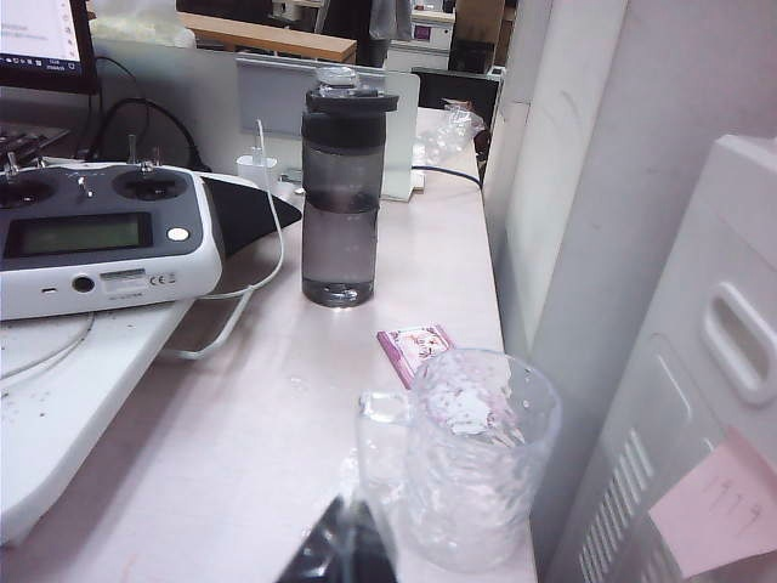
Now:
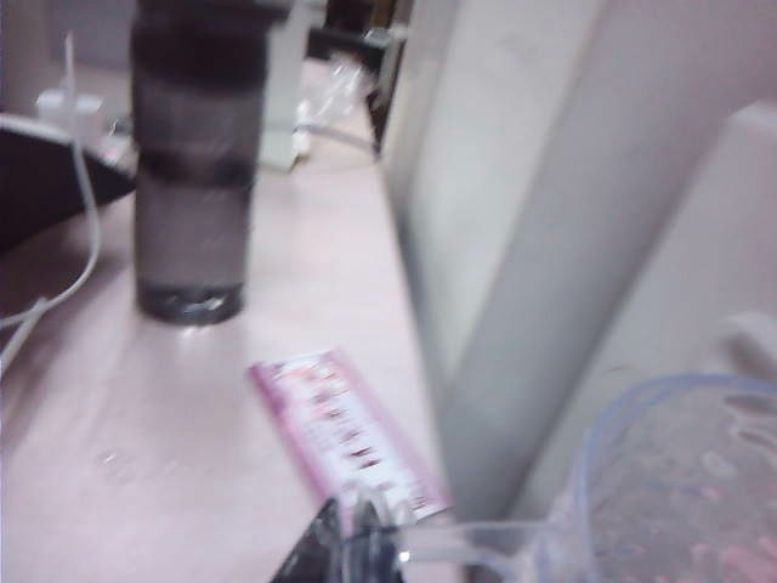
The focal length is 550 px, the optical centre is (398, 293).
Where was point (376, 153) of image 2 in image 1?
[480, 182]
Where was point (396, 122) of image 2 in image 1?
[493, 156]
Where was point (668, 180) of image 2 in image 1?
[680, 188]
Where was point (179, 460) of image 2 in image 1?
[333, 382]
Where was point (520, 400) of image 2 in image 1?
[583, 367]
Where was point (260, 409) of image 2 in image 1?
[383, 358]
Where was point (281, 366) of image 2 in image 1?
[398, 333]
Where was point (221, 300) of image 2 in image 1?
[357, 291]
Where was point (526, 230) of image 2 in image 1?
[572, 231]
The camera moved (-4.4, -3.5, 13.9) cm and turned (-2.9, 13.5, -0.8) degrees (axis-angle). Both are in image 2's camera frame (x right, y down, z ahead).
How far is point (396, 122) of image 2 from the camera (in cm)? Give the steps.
Same point in image 1: (493, 156)
Lens distortion: small
Without the rotation = (493, 156) rotated by (2.9, -13.5, 0.8) degrees = (365, 128)
Disparity in x = 365 - 396 = -31 px
Pixels from centre = 365 - 398 = -33 px
Depth = (focal length × move right - pixels from centre × move ahead) / disparity = (550 × (-4.4) - (-33) × 13.9) / (-31) = (-2420 - (-458.7)) / (-31) = -1961.3 / (-31) = 63.3 cm
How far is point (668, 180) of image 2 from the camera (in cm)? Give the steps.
Same point in image 1: (680, 188)
Lens distortion: small
Without the rotation = (680, 188) rotated by (2.9, -13.5, 0.8) degrees = (535, 172)
Disparity in x = 535 - 668 = -133 px
Pixels from centre = 535 - 398 = 137 px
Depth = (focal length × move right - pixels from centre × move ahead) / disparity = (550 × (-4.4) - 137 × 13.9) / (-133) = (-2420 - 1904.3) / (-133) = -4324.3 / (-133) = 32.5 cm
